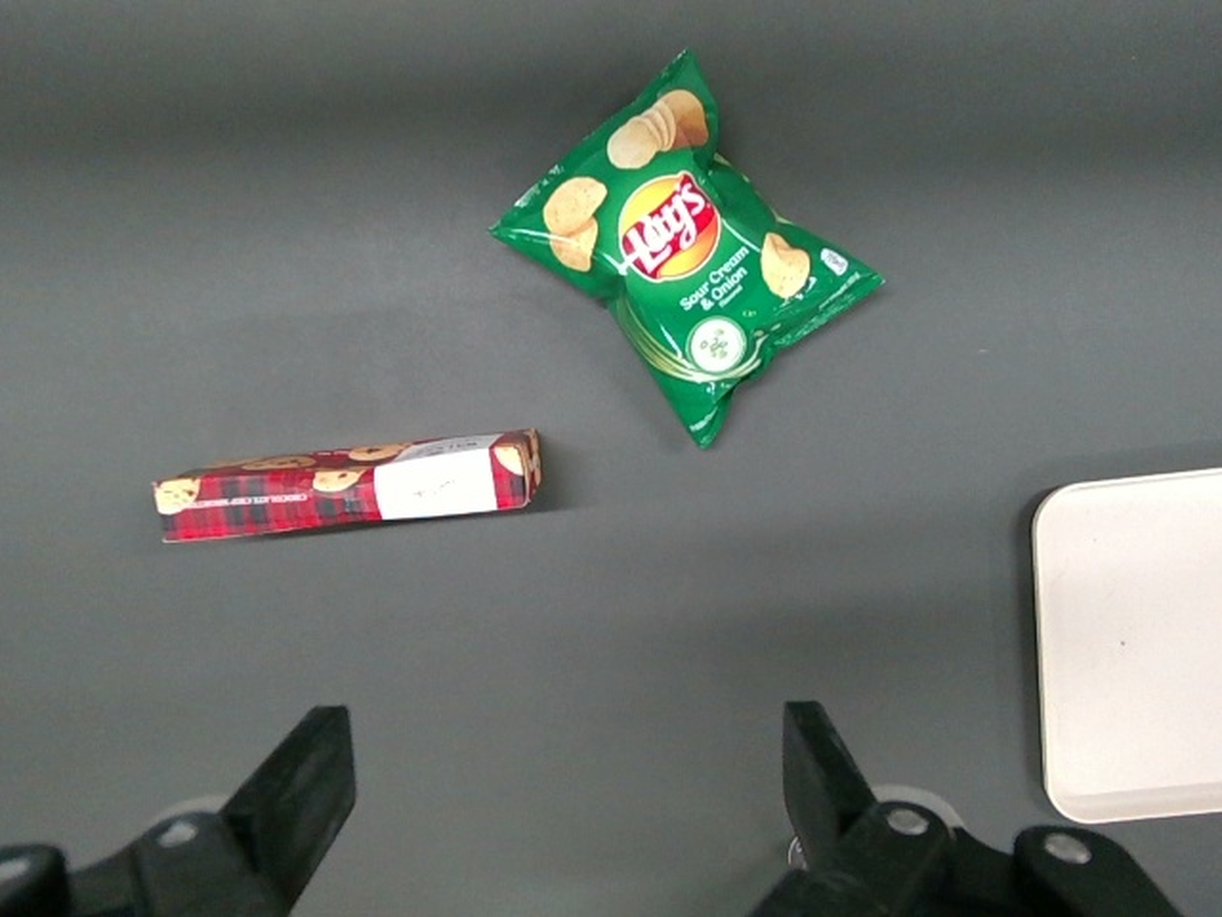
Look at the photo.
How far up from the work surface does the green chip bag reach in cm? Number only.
7.6

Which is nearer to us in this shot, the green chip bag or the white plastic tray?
green chip bag

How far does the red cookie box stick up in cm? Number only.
8.7

